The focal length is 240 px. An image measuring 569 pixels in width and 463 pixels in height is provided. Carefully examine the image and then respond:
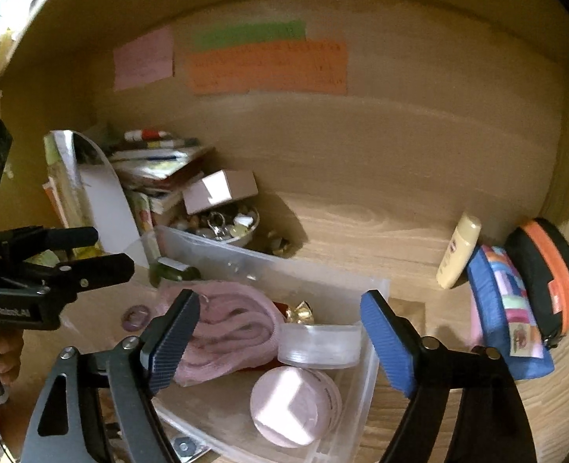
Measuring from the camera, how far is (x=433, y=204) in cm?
26.6

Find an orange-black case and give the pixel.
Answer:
(545,276)

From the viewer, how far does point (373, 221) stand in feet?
1.005

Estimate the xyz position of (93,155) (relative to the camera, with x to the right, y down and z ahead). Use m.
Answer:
(-0.229, -0.092, 0.212)

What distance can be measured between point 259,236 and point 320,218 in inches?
3.52

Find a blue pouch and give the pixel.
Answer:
(506, 308)

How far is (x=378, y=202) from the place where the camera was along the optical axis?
0.291 m

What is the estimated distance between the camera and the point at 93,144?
185mm

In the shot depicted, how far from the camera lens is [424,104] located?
0.209m

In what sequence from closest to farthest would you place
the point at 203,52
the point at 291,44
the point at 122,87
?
the point at 291,44
the point at 203,52
the point at 122,87

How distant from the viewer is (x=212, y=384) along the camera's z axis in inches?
7.03

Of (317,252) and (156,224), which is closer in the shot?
(156,224)

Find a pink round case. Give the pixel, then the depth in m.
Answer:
(294, 403), 0.123 m

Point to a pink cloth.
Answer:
[224,331]

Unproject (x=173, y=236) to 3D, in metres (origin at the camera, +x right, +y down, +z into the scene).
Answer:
(-0.127, 0.006, 0.258)

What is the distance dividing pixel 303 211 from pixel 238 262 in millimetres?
133

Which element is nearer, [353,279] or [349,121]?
[353,279]

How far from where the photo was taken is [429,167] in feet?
0.804

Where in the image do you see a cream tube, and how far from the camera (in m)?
[459, 251], 0.236 m

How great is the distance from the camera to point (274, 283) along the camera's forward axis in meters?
0.232

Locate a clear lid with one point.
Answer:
(320, 345)

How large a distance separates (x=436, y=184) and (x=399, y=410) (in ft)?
0.828

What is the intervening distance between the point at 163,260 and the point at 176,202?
0.251 ft
